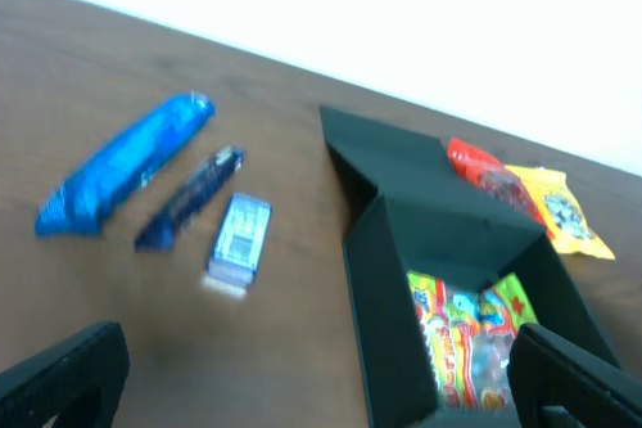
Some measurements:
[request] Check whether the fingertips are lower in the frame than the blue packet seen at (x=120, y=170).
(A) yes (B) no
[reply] A
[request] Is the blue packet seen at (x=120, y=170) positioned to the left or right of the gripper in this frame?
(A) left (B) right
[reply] A
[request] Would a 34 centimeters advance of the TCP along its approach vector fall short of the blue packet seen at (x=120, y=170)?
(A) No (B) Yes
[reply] A
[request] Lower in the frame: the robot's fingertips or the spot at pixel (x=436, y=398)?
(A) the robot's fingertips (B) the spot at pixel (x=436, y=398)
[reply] B
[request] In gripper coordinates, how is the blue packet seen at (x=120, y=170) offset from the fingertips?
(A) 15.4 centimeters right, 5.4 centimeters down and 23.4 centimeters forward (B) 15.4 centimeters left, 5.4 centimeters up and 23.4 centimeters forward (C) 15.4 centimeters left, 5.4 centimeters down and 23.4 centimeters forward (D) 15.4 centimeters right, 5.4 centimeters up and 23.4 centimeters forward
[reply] C
